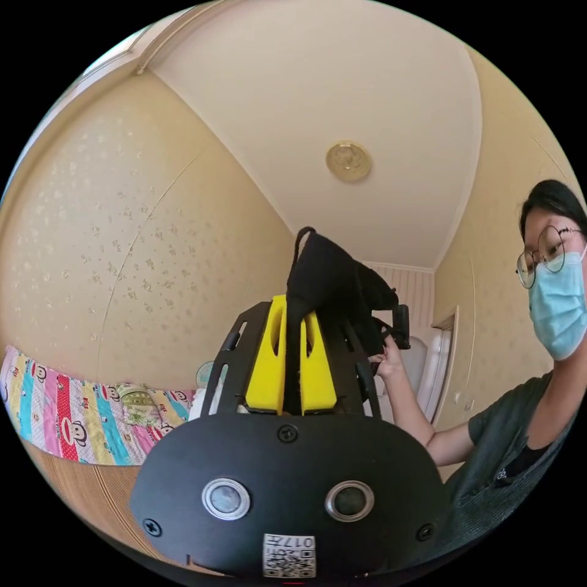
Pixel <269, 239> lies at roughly 2.297 meters from the camera.
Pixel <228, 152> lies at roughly 1.406 meters from the camera.
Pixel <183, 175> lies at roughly 1.102 meters from the camera.
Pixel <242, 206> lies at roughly 1.784 meters from the camera.
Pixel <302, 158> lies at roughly 1.428 meters from the camera.
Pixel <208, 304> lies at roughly 1.611 meters from the camera.
